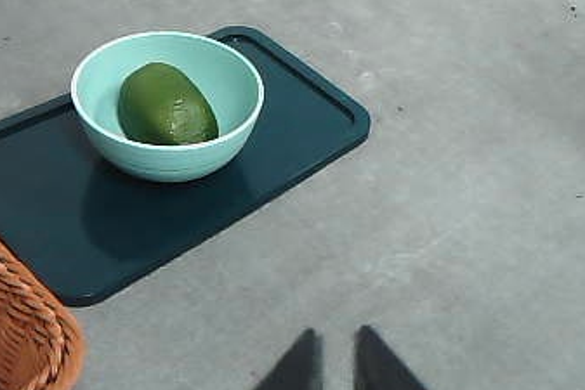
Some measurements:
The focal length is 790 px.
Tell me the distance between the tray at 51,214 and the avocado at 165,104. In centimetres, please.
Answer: Best guess: 9.9 centimetres.
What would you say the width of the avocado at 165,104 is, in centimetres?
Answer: Somewhere near 5.8 centimetres.
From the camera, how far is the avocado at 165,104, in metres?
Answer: 0.515 metres.
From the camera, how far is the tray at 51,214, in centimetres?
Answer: Estimated at 49.5 centimetres.
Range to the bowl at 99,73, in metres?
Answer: About 0.532 metres from the camera.
